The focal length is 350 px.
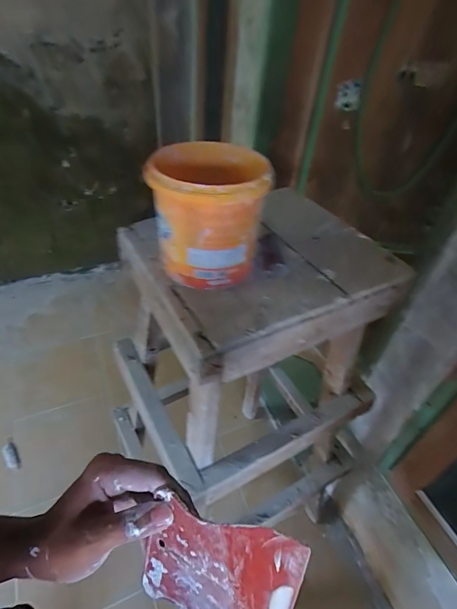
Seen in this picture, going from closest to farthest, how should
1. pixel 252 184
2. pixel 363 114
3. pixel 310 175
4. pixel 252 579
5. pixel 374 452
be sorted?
1. pixel 252 579
2. pixel 252 184
3. pixel 374 452
4. pixel 363 114
5. pixel 310 175

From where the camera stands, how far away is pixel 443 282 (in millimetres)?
694

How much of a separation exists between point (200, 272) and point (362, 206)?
39.22 inches

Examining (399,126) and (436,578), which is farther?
(399,126)

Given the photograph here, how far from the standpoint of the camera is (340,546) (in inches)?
48.24

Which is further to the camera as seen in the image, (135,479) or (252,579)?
(135,479)

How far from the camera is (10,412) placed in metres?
1.49

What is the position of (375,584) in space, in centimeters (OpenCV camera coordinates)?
(48.0, 91.4, 114.0)

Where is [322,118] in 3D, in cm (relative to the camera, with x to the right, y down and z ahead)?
(30.7, -60.6, 113.7)

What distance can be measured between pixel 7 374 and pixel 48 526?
5.156 ft

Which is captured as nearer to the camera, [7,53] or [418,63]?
[418,63]

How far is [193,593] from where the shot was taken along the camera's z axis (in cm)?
24.1

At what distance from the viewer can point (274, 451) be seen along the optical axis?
0.69m

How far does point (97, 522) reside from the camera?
0.23 meters

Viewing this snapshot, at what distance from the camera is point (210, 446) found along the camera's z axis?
62.5 cm

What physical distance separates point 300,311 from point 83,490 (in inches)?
13.44

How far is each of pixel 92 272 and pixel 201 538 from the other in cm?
207.2

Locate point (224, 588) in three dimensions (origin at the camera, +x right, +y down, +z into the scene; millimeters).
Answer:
(-3, 187, 230)

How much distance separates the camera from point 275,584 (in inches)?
8.35

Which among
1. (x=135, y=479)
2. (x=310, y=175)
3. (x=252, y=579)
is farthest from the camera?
(x=310, y=175)

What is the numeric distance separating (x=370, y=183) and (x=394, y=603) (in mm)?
1372

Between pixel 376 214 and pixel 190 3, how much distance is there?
118.5cm

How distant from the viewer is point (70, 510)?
0.24 m
